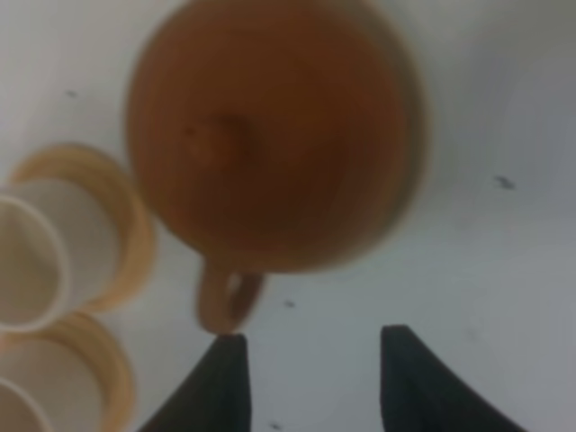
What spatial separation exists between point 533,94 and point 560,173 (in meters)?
0.028

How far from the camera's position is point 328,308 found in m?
0.216

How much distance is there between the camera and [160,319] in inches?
9.29

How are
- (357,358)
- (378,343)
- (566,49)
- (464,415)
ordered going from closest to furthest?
(464,415) → (378,343) → (566,49) → (357,358)

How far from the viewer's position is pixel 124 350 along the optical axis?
24.4 centimetres

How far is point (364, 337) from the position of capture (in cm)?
21.5

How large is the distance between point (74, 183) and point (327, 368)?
127mm

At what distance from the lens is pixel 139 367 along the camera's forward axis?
0.801 ft

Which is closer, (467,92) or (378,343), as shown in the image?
(378,343)

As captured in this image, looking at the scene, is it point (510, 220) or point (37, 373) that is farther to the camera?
point (37, 373)

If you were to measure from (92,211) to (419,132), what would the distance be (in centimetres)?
12.8

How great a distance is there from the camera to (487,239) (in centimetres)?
19.5

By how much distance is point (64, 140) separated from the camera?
0.229 meters

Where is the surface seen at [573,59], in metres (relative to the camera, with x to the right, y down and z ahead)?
(0.094, -0.052, 0.178)

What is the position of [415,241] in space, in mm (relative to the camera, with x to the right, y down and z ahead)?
(48, 8, 202)

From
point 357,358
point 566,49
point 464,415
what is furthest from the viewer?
point 357,358

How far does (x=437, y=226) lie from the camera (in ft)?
0.651

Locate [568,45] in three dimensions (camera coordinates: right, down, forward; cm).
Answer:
(9.2, -5.7, 17.8)

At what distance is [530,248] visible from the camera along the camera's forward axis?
0.192 meters

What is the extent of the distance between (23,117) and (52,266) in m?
0.065

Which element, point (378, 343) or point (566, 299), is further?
point (566, 299)
